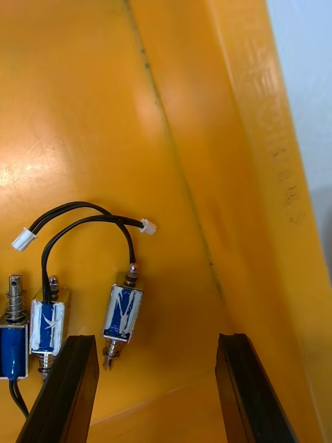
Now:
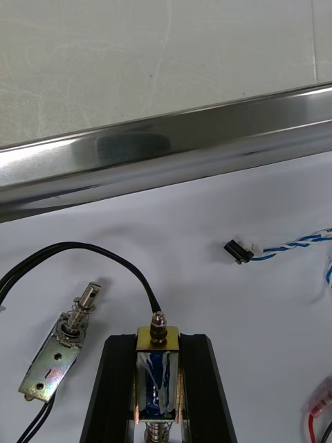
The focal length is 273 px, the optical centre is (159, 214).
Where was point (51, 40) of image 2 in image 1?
out of view
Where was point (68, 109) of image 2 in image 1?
out of view
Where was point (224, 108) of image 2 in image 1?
out of view
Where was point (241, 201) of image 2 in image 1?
out of view
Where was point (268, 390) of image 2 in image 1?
out of view
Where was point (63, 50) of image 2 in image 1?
out of view
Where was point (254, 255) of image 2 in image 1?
out of view
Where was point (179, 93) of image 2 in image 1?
out of view
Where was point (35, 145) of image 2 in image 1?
out of view
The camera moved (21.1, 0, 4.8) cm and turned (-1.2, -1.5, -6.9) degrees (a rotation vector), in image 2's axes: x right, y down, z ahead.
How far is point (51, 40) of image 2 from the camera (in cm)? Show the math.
Same point in image 1: out of view, so can't triangulate
Depth by eye ≈ 9.9 cm
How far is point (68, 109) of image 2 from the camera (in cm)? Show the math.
Same point in image 1: out of view, so can't triangulate
Depth by eye ≈ 10.4 cm
